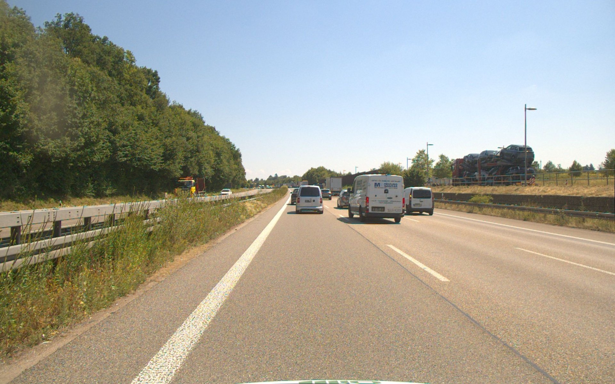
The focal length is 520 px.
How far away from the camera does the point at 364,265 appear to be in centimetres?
1085

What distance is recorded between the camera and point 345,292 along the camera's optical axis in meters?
7.97

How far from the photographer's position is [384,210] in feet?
79.1

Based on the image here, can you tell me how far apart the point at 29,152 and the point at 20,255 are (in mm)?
44969

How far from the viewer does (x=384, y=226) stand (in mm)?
22670

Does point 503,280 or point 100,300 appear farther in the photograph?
point 503,280

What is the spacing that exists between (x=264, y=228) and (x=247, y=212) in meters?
7.18

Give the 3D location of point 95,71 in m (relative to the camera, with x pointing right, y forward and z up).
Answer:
(-27.60, 65.75, 14.24)

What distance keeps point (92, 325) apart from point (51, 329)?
0.64m

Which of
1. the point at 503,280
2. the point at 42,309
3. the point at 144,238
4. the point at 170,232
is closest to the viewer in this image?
the point at 42,309

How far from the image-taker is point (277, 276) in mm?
9335

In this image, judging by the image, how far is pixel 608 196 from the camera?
27.8 m

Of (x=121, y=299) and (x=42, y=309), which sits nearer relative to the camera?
(x=42, y=309)

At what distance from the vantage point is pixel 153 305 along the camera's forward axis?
6872 millimetres

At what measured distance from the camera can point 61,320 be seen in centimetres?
587

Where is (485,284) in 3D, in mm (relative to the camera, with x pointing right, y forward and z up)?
(2997, 8974, -1574)

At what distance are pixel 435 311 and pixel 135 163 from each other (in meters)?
72.9

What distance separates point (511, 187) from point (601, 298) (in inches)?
1524

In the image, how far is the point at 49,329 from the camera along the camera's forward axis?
5719mm

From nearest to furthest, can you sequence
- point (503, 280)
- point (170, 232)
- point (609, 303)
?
point (609, 303), point (503, 280), point (170, 232)

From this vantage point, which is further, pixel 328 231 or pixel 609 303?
pixel 328 231

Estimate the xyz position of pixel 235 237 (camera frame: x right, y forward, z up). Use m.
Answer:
(-2.51, 16.84, -1.50)

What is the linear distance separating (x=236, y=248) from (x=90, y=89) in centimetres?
5030
